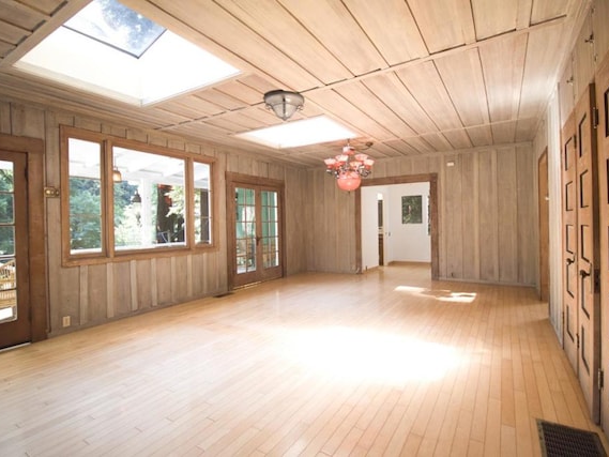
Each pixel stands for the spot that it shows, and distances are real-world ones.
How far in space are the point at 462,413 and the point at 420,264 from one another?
8013 millimetres

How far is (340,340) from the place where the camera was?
3625 millimetres

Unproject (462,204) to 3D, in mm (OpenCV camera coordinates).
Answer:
(3274, -487, 6928)

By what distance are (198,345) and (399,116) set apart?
390cm

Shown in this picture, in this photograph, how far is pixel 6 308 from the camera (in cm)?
358

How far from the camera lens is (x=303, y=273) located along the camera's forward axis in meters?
8.45

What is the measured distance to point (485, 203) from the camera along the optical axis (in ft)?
22.0

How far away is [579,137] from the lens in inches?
94.0

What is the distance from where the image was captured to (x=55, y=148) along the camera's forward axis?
3.98 m

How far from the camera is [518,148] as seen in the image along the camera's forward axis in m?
6.42

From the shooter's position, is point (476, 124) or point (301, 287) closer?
point (476, 124)

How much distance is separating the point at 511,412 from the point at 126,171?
714 cm

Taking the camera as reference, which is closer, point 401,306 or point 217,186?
point 401,306

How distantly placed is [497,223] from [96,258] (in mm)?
6947

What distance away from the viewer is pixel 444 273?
7.12m

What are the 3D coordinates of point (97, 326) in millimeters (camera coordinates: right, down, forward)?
(-2701, 1287, 4287)

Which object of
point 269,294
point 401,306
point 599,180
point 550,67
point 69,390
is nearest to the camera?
point 599,180

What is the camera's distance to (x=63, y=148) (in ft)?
13.3

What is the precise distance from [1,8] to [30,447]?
2.83m

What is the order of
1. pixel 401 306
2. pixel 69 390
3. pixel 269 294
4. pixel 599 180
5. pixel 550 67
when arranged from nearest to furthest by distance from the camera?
1. pixel 599 180
2. pixel 69 390
3. pixel 550 67
4. pixel 401 306
5. pixel 269 294

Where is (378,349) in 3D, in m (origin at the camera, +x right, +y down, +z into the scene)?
(0.74, 1.22, 3.36)

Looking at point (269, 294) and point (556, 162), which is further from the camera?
point (269, 294)

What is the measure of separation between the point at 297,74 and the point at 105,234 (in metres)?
3.33
